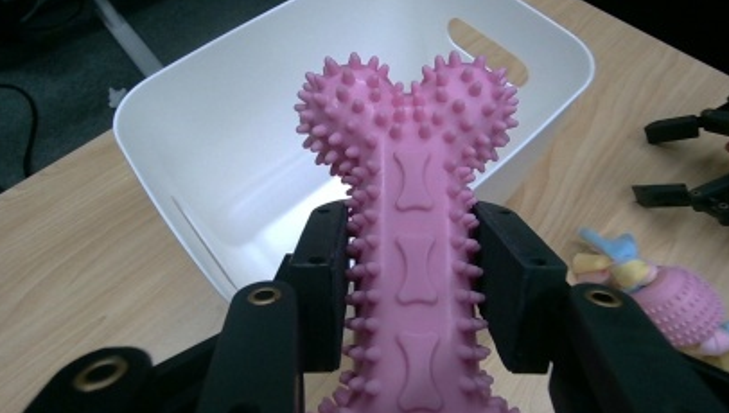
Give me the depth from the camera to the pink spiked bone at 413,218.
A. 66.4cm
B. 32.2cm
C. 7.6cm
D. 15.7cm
C
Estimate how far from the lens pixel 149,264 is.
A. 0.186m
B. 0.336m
B
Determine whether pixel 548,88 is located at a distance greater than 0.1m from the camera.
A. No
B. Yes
B
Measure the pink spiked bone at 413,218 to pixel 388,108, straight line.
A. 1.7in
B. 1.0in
B
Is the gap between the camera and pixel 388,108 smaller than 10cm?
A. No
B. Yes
B
